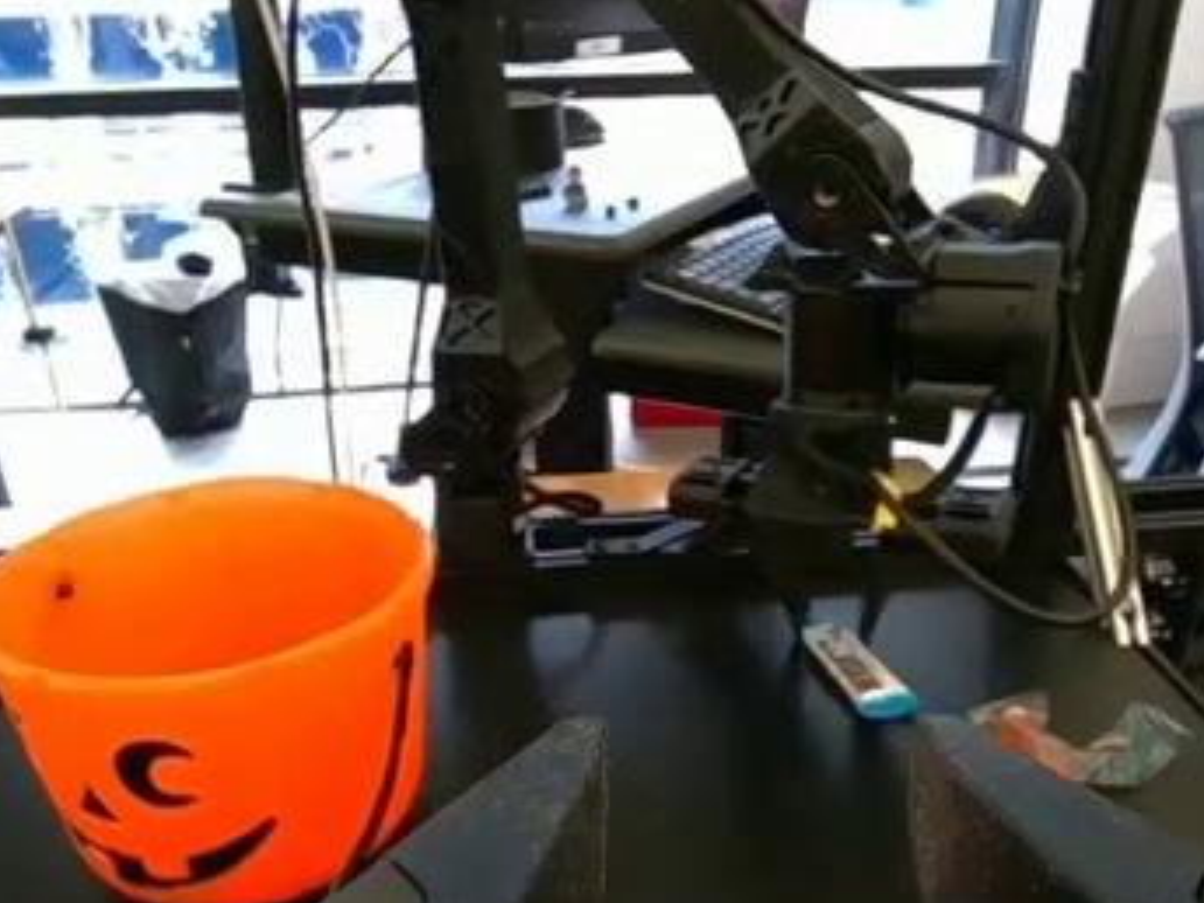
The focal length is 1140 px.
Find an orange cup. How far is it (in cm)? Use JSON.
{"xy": [194, 635], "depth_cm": 53.2}
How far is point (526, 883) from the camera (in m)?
0.07
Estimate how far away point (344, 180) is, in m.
1.13
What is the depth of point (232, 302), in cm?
305.5
